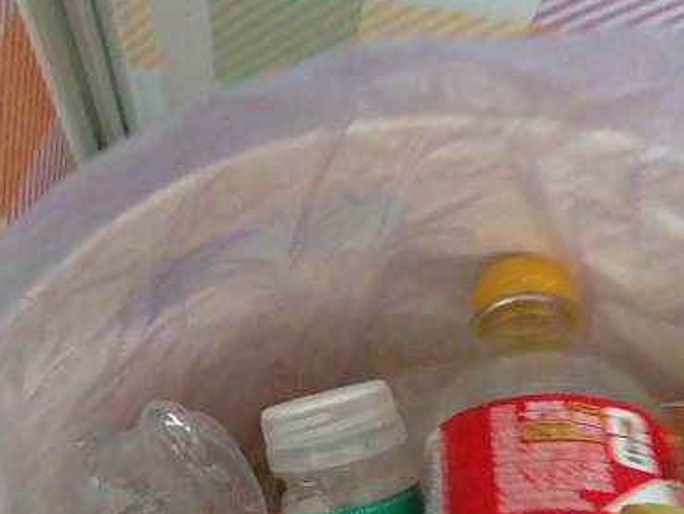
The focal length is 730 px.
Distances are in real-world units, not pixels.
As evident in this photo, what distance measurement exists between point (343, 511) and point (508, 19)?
287 millimetres

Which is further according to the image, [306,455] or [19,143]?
[19,143]

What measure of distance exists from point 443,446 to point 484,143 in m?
0.076

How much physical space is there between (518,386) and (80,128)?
1.268 ft

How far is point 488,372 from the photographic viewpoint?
0.194 meters

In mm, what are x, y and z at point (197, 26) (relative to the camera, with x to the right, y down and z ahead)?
(-86, -137, 429)

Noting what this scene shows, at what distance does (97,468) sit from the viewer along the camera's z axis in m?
0.178

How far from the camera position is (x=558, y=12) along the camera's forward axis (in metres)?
0.385

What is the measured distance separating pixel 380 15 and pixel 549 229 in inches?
8.91

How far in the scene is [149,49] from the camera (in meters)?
0.451

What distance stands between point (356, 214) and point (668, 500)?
0.329 feet

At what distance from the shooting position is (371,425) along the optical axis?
7.94 inches

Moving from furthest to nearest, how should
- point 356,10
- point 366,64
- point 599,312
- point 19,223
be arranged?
point 356,10 > point 599,312 > point 366,64 > point 19,223

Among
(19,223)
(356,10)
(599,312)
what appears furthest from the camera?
(356,10)

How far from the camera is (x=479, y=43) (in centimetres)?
18.4

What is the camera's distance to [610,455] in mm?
169

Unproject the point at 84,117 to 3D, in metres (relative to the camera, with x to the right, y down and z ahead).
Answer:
(-0.174, -0.095, 0.476)

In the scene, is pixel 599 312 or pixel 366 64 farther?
pixel 599 312

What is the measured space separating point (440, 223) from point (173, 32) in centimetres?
28.5

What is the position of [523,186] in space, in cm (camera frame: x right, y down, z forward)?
(4.7, -1.9, 20.2)

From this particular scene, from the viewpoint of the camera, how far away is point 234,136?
0.173m

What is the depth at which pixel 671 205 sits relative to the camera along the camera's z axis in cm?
19.9
